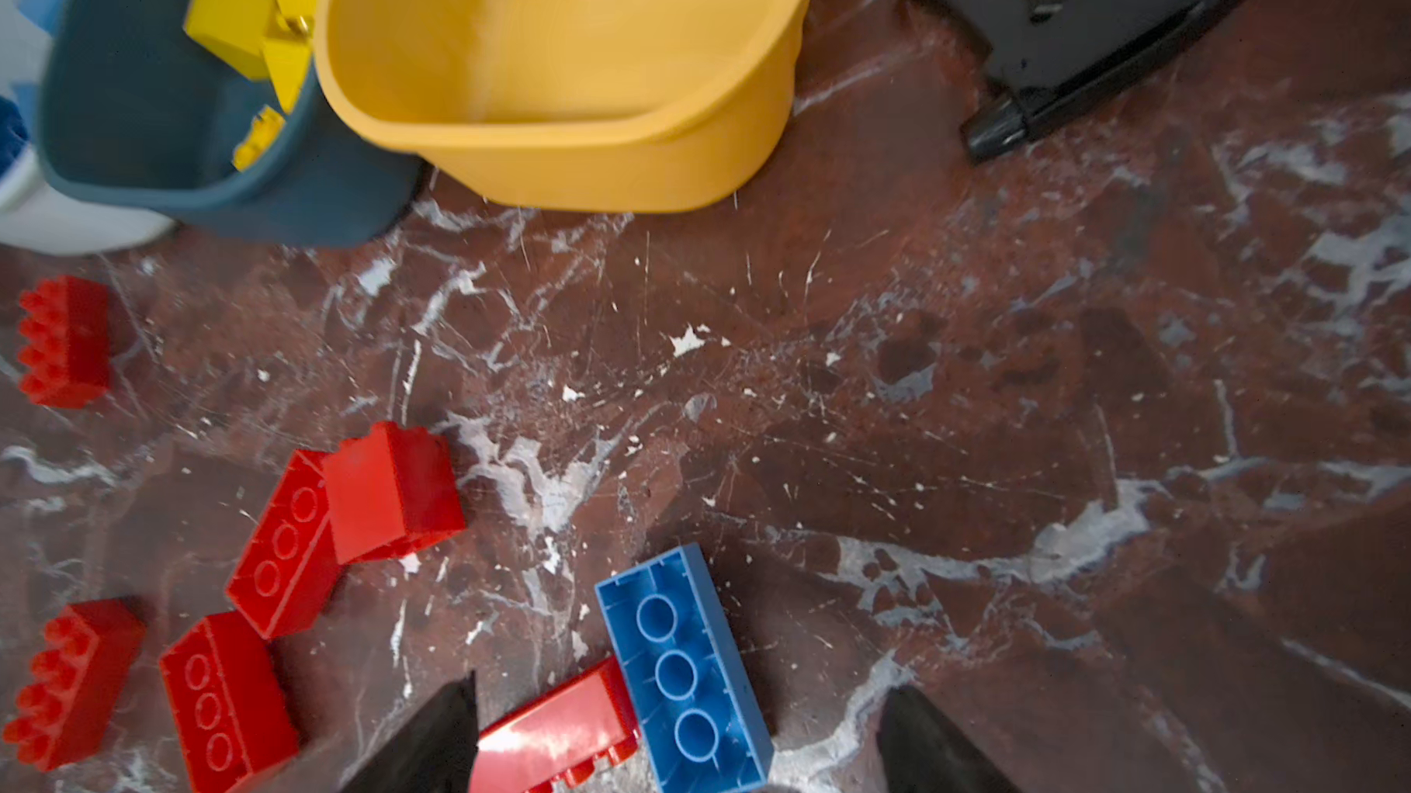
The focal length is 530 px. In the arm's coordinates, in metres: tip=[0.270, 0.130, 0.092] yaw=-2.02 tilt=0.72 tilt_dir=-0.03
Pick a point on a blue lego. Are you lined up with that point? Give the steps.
Blue lego: pixel (702, 723)
Going straight down, the gripper lands at: (749, 618)
Error right in the image ≈ -0.011 m
Error up in the image ≈ -0.025 m
Image right, in the arm's axes = (cos(yaw), sin(yaw)) = (cos(-2.02), sin(-2.02)) = (-0.434, -0.901)
Image up, in the arm's axes = (-sin(yaw), cos(yaw)) = (0.901, -0.434)
Move = error right * image right + error up * image up = -0.011 * (-0.434, -0.901) + (-0.025) * (0.901, -0.434) = (-0.018, 0.021) m
Target = tip + move = (0.270, 0.130) + (-0.018, 0.021) = (0.252, 0.151) m
Length of the move = sqrt((-0.018)^2 + 0.021^2) = 0.028 m
Lined up (within 0.02 m)? 0.028 >= 0.02, so no
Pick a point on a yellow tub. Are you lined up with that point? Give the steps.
Yellow tub: pixel (578, 70)
Going straight down, the gripper lands at: (749, 618)
Error right in the image ≈ -0.064 m
Error up in the image ≈ 0.202 m
Image right, in the arm's axes = (cos(yaw), sin(yaw)) = (cos(-2.02), sin(-2.02)) = (-0.434, -0.901)
Image up, in the arm's axes = (-sin(yaw), cos(yaw)) = (0.901, -0.434)
Move = error right * image right + error up * image up = -0.064 * (-0.434, -0.901) + 0.202 * (0.901, -0.434) = (0.210, -0.030) m
Target = tip + move = (0.270, 0.130) + (0.210, -0.030) = (0.480, 0.100) m
Length of the move = sqrt(0.210^2 + (-0.030)^2) = 0.212 m
Lined up (within 0.02 m)? 0.212 >= 0.02, so no
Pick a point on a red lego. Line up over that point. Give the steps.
Red lego: pixel (237, 736)
Going straight down, the gripper lands at: (749, 618)
Error right in the image ≈ -0.201 m
Error up in the image ≈ -0.050 m
Image right, in the arm's axes = (cos(yaw), sin(yaw)) = (cos(-2.02), sin(-2.02)) = (-0.434, -0.901)
Image up, in the arm's axes = (-sin(yaw), cos(yaw)) = (0.901, -0.434)
Move = error right * image right + error up * image up = -0.201 * (-0.434, -0.901) + (-0.050) * (0.901, -0.434) = (0.042, 0.203) m
Target = tip + move = (0.270, 0.130) + (0.042, 0.203) = (0.312, 0.333) m
Length of the move = sqrt(0.042^2 + 0.203^2) = 0.207 m
Lined up before moving (within 0.02 m)? 0.207 >= 0.02, so no
